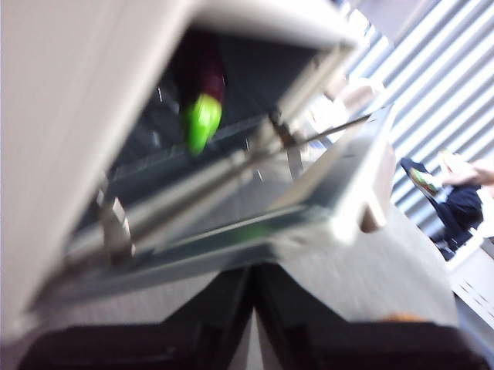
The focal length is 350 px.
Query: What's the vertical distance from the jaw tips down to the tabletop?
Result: Around 14.4 centimetres.
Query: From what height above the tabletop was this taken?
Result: Around 22.4 centimetres.
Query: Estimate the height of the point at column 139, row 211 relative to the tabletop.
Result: Around 4.0 centimetres.
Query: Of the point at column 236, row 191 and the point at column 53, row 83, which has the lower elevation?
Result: The point at column 236, row 191.
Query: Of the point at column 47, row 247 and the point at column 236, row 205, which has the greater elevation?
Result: The point at column 47, row 247.
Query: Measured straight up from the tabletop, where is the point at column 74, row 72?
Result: Around 16.8 centimetres.
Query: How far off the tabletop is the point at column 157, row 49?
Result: Around 18.7 centimetres.
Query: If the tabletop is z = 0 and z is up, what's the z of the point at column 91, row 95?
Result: Around 16.7 centimetres.
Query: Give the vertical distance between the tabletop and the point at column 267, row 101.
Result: Around 10.3 centimetres.
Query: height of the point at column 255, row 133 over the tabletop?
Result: Around 6.7 centimetres.
